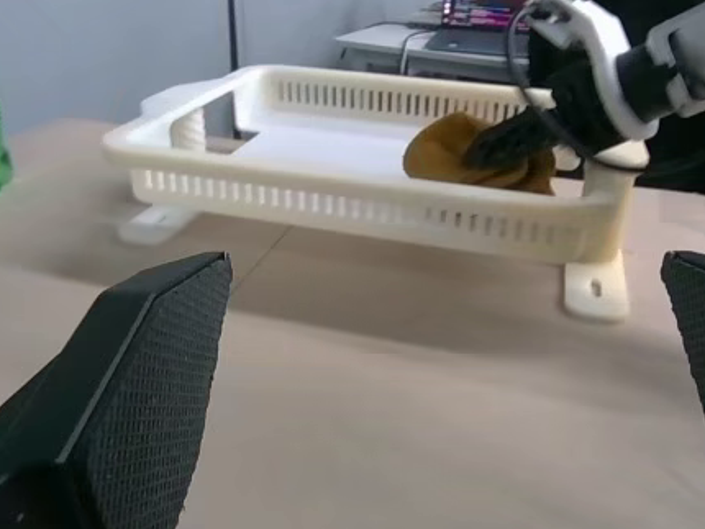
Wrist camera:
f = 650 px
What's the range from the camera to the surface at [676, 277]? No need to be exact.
4 inches
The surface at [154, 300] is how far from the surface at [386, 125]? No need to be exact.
22 inches
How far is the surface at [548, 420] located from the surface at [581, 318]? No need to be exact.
4 inches
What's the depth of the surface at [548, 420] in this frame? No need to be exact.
14 inches
